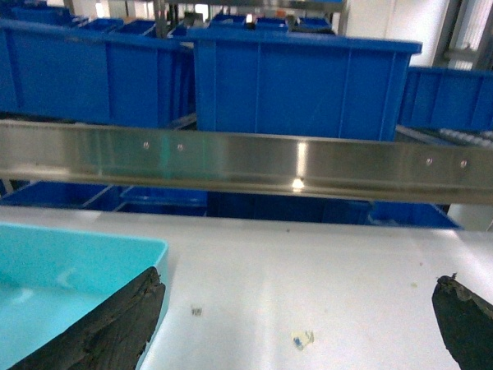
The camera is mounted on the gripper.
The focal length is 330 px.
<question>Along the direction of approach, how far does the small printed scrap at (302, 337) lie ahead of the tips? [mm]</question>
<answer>Roughly 195 mm</answer>
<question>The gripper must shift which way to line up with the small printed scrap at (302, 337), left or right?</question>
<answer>Right</answer>
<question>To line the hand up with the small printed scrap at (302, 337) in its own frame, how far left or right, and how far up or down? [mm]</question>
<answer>Right 31 mm and down 279 mm</answer>
